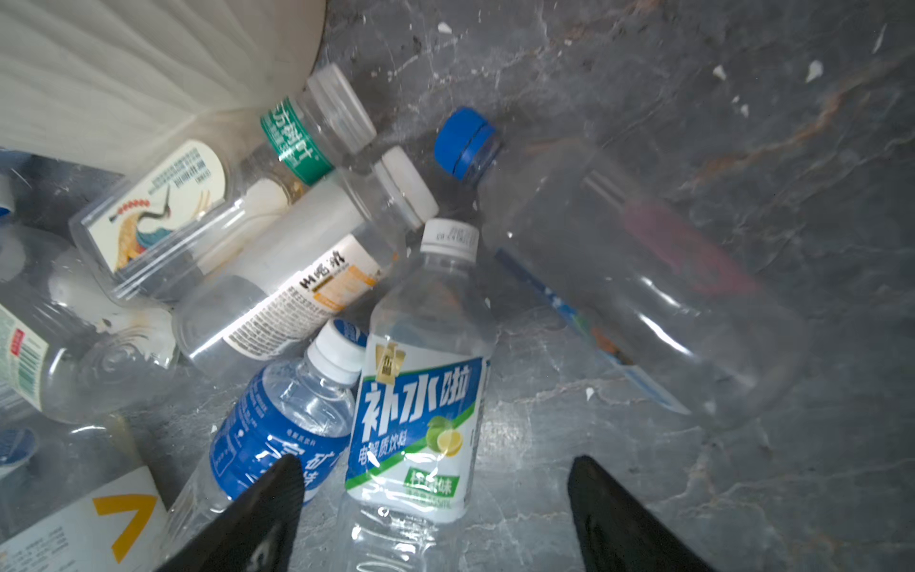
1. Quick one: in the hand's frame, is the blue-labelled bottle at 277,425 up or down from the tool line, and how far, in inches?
For the arm to point straight at the blue-labelled bottle at 277,425, its up/down shift in the tool frame is 1.5 in down.
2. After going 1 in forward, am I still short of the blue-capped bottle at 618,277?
yes
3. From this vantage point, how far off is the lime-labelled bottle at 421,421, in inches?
It's about 5.7 in away.
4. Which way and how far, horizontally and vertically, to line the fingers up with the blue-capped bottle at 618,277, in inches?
It needs 3.1 in right and 1.2 in up.
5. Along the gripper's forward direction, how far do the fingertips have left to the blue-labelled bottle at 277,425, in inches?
Something like 1.9 in.
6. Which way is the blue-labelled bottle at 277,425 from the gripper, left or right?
Left.
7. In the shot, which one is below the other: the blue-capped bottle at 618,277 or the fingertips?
The fingertips appear below the blue-capped bottle at 618,277 in the shot.
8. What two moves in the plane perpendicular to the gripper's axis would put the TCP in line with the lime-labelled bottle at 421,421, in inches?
The sideways and vertical offset from the gripper's axis to the lime-labelled bottle at 421,421 is 0.2 in left and 1.1 in down.
